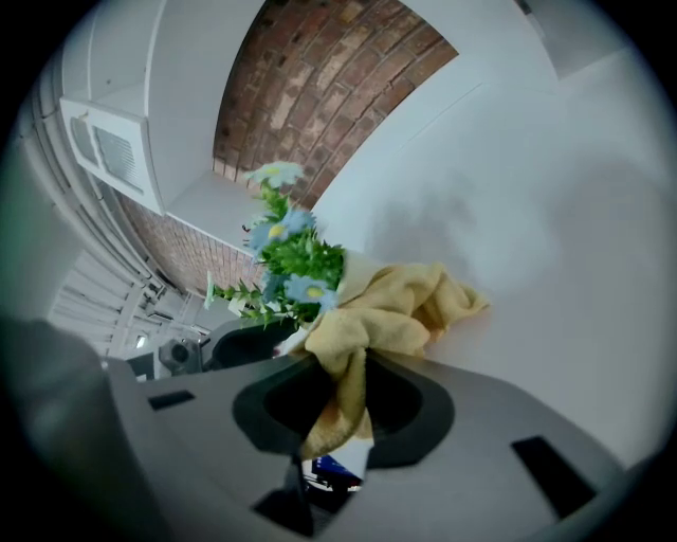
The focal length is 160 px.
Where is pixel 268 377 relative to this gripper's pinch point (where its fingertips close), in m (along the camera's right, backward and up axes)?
(-0.026, 0.048, 0.007)

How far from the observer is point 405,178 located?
27.3cm

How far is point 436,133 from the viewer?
0.236 m

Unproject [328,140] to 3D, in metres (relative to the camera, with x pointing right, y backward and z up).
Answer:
(-0.047, -0.416, 0.407)

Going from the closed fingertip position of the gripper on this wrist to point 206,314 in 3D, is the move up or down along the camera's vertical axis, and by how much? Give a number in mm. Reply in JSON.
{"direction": "down", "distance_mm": 561}

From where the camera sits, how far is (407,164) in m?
0.285

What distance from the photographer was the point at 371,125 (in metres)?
0.362

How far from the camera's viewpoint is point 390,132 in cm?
31.5

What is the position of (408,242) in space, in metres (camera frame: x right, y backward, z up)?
(0.088, -0.206, 0.038)

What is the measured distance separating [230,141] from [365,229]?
23.82 inches

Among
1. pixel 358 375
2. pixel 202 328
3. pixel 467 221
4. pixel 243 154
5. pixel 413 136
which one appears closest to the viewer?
pixel 358 375

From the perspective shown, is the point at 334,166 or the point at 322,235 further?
the point at 322,235

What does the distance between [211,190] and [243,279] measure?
1.203 meters

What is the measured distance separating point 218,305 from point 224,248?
1.461 meters

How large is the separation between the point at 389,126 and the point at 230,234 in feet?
1.757

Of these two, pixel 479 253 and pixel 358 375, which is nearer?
pixel 358 375

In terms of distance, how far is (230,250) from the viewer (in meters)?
1.034

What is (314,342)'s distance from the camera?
92 millimetres

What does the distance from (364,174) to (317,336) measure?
18.36 inches

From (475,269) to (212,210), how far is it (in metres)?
0.643

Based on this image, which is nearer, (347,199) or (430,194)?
(430,194)

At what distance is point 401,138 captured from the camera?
12.56 inches

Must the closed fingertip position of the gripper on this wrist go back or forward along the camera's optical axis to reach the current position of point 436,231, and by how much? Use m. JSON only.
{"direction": "forward", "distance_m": 0.068}

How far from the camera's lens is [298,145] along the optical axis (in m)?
0.436

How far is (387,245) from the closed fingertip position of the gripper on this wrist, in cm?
18.1

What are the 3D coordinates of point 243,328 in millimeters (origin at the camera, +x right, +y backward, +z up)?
(-108, -151, -63)

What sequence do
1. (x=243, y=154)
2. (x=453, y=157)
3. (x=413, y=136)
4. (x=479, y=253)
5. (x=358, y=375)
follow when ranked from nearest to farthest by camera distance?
(x=358, y=375) → (x=479, y=253) → (x=453, y=157) → (x=413, y=136) → (x=243, y=154)
